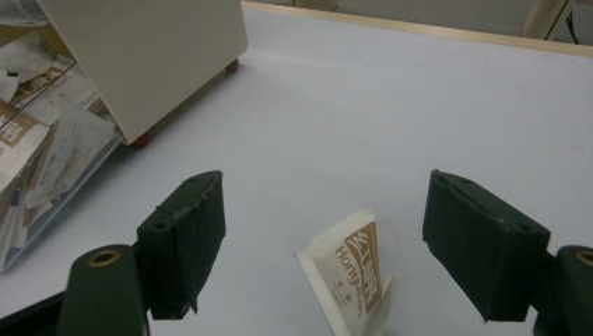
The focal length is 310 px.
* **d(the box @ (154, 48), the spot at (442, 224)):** 0.214 metres
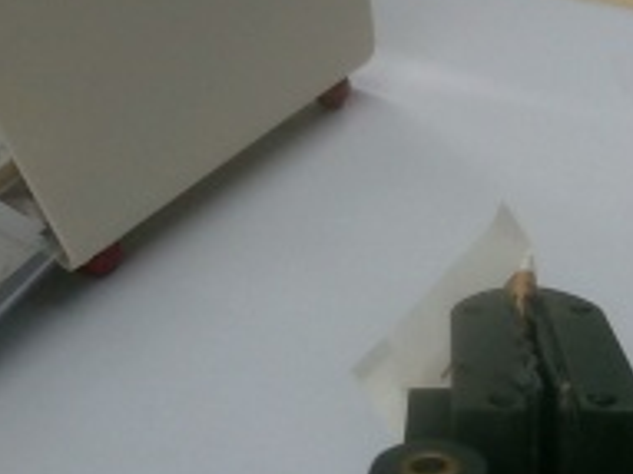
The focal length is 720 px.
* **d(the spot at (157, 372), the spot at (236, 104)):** 0.098 metres
